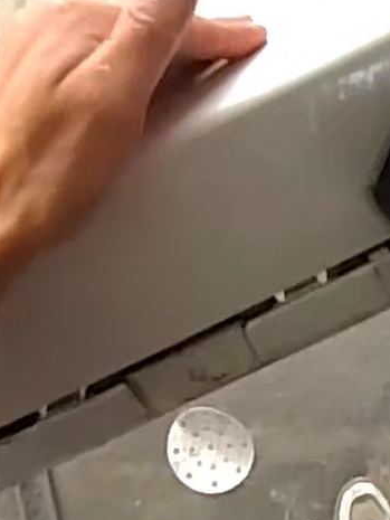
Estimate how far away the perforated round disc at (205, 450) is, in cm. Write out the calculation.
Edges: (165, 450), (255, 450)
Real size ≈ 15.2 cm
Size in pixels = 255 - 165 = 90 px
Focal length ≈ 840 px
Depth = focal length * real size / size in pixels = 840 * 15.2 / 90 = 141.9 cm
